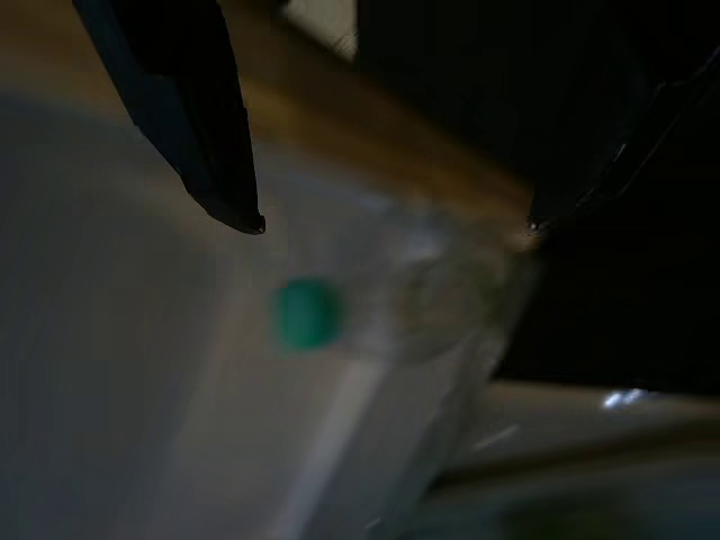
Input: Say the depth of the surface at x=129, y=66.
Output: 0.065 metres.
Input: Depth estimate for the surface at x=122, y=68, please.
Output: 0.065 metres.
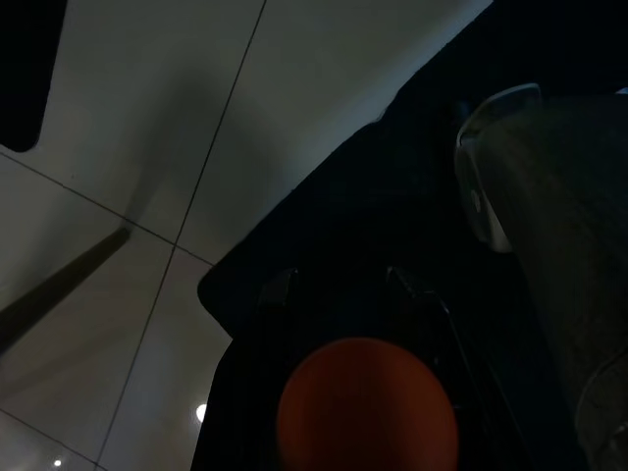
Input: Say the depth of the surface at x=345, y=158.
Output: 0.534 metres.
Input: Depth estimate for the orange ball at x=369, y=416, please.
Output: 0.063 metres.
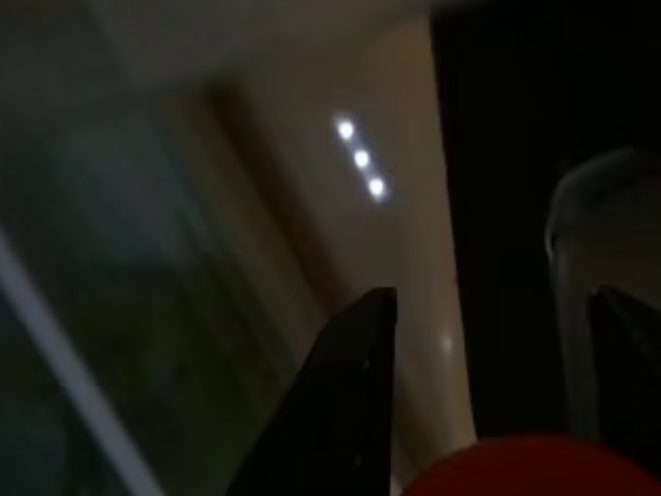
Input: Say the depth of the surface at x=364, y=338.
Output: 0.095 metres.
Input: Depth estimate for the surface at x=368, y=338, please.
Output: 0.095 metres.
